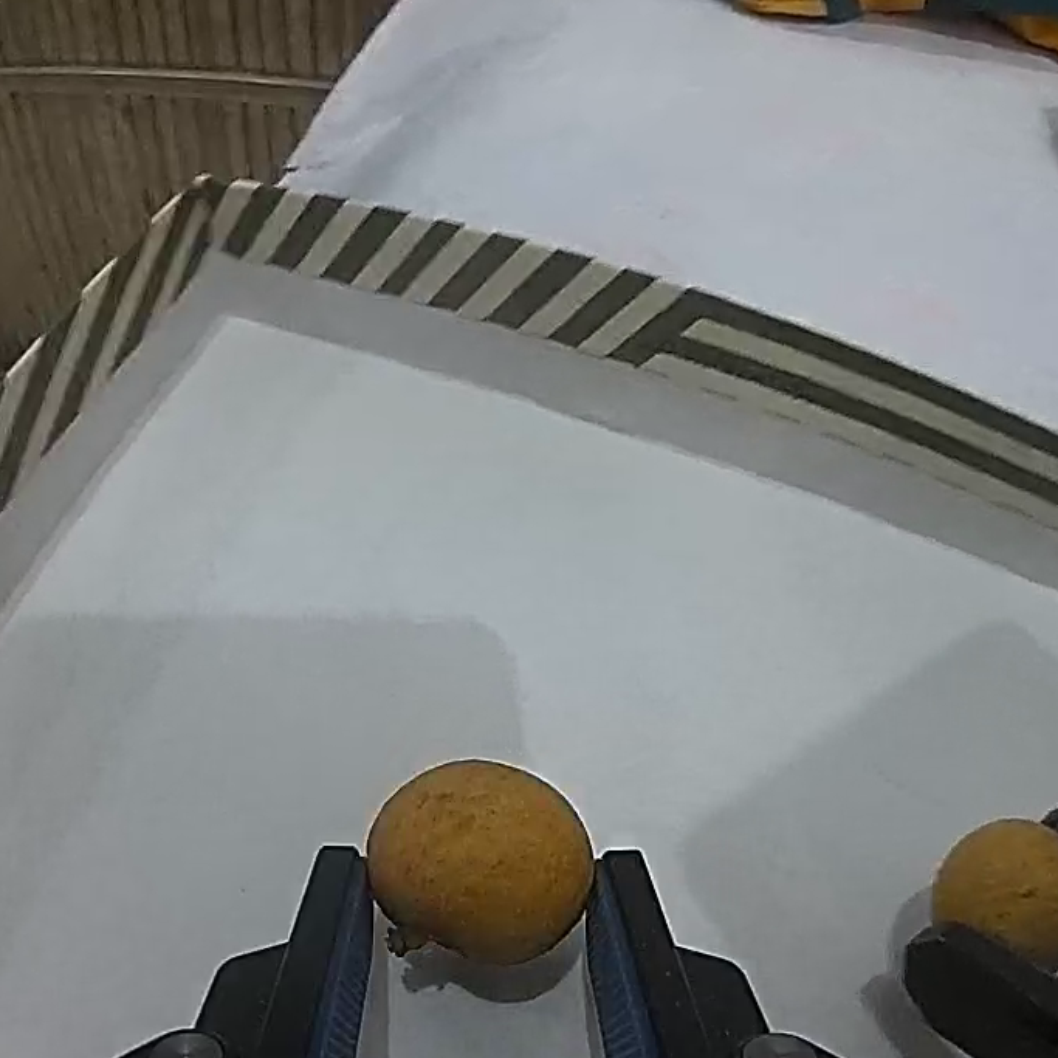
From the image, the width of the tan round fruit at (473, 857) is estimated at 2.8cm.
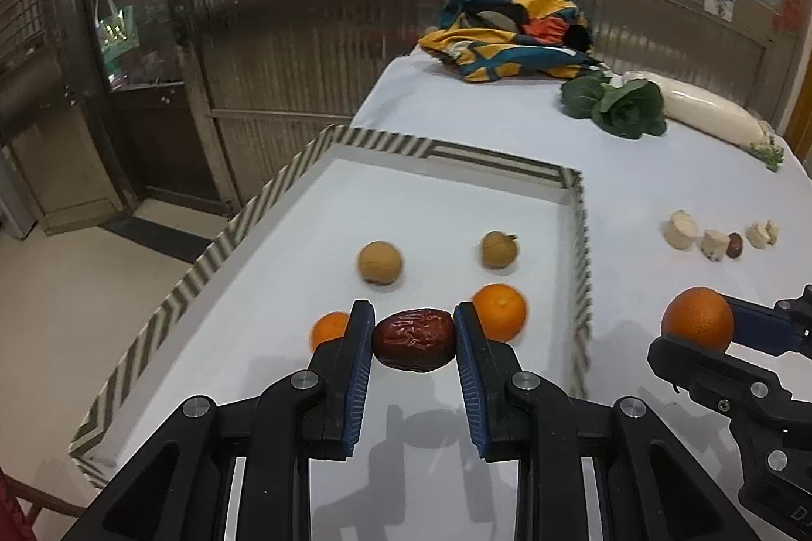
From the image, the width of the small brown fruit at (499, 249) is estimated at 2.5cm.
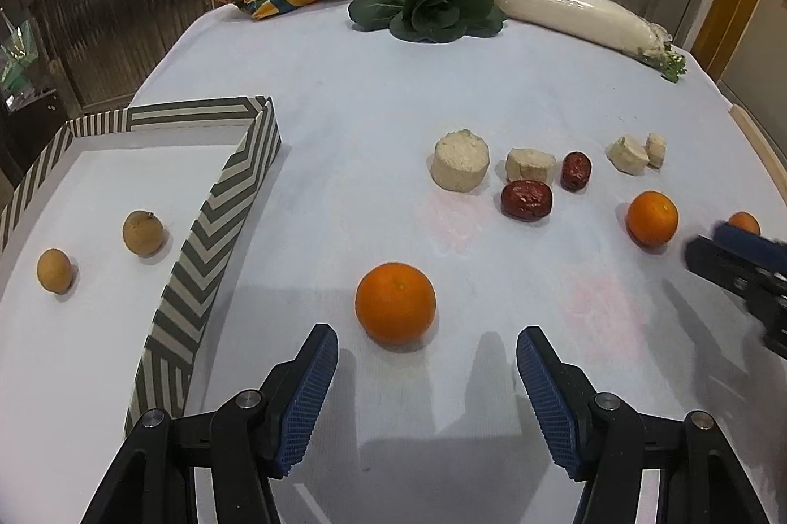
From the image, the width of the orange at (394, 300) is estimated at 3.0cm.
